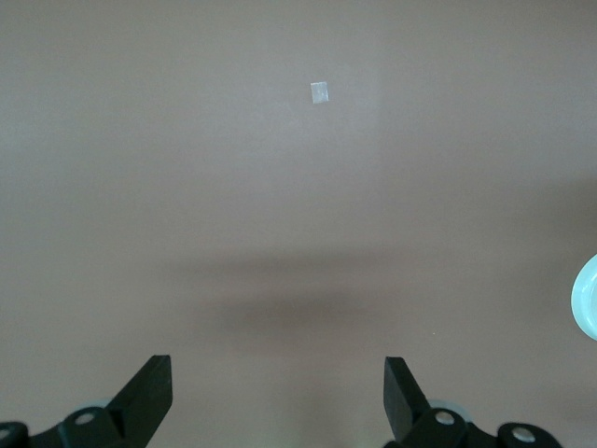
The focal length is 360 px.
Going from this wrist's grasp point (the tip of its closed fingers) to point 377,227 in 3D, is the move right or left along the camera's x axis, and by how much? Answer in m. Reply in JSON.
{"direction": "right", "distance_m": 0.133}

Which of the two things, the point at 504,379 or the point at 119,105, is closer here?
the point at 119,105

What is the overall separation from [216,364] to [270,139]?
0.39m

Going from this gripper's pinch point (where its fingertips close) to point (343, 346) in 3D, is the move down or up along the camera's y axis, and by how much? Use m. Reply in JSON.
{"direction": "down", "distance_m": 0.140}

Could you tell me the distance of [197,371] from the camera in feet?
2.03

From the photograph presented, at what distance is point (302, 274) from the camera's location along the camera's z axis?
0.59 metres

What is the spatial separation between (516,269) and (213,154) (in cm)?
53.2

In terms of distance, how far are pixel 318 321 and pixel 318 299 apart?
0.130 feet

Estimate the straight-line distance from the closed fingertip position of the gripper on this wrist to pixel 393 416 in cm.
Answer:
5.5

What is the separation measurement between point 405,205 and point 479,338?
0.27m

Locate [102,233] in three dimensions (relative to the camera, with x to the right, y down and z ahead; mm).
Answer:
(-321, 9, 580)

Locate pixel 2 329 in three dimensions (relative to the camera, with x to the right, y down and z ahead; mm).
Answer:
(-501, 169, 601)

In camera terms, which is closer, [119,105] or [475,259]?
[119,105]

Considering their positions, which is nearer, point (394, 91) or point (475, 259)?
point (394, 91)

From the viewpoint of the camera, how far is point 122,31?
53.3cm

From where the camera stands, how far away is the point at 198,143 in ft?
1.84

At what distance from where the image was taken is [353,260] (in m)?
0.59

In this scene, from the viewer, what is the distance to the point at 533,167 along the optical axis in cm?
57.5

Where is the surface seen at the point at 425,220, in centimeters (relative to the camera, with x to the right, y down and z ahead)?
(20.2, -1.2, 58.5)

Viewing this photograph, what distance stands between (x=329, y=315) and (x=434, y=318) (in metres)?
0.18

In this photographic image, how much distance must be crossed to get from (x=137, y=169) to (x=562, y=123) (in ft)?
2.21

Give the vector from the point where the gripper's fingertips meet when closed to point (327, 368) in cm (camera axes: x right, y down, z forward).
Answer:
(5.6, 18.0, 45.8)

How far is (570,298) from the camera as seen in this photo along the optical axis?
61.1cm

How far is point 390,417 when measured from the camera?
0.14 metres

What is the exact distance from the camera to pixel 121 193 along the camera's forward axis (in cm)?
57.0
